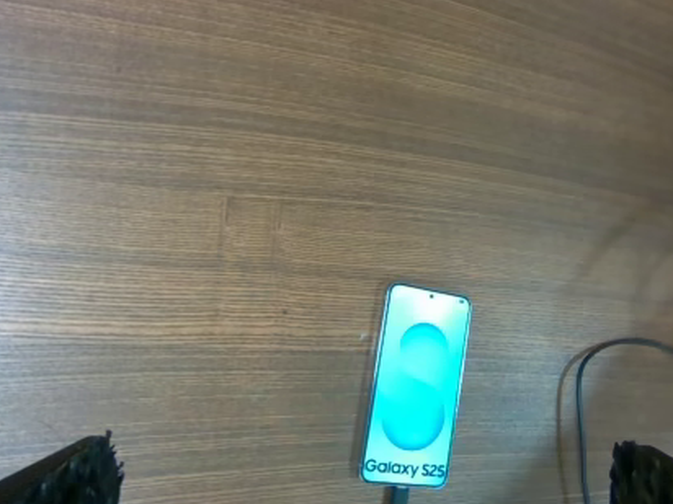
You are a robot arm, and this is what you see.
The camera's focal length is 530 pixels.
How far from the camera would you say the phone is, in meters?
0.40 meters
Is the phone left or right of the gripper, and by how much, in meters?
right: 0.03 meters
